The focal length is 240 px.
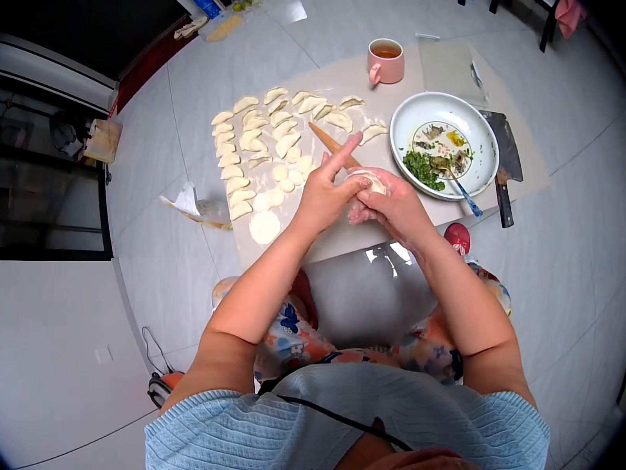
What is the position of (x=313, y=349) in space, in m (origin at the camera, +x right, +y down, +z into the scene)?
(0.003, 0.247, 0.481)

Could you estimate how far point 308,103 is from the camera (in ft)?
1.732

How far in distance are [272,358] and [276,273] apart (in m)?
0.208

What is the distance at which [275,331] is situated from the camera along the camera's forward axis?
0.423m

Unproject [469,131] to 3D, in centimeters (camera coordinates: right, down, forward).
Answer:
(36.2, -24.1, 43.6)

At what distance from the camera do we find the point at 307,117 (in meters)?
0.538

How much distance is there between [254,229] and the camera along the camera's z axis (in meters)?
0.550

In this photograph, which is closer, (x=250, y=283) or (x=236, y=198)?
(x=250, y=283)

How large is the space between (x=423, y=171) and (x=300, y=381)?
0.437m

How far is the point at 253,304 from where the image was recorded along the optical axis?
31.9 centimetres

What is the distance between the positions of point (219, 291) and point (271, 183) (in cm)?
27.4

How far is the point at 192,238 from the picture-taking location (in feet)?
3.307

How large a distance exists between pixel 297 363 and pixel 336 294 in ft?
1.429

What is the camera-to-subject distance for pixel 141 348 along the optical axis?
3.660ft

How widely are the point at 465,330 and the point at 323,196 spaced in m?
0.281

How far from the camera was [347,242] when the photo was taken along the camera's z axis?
0.498 meters

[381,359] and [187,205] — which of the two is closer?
[381,359]

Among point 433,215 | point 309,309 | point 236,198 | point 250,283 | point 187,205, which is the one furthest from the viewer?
point 309,309

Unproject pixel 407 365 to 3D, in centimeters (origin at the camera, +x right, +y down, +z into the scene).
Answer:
(20.3, 27.1, 42.7)

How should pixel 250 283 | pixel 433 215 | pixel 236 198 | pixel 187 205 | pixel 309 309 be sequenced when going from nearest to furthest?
pixel 250 283 → pixel 433 215 → pixel 236 198 → pixel 187 205 → pixel 309 309

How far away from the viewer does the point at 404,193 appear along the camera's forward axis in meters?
0.297

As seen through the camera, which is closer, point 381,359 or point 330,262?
point 381,359

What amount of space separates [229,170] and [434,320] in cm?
58.0
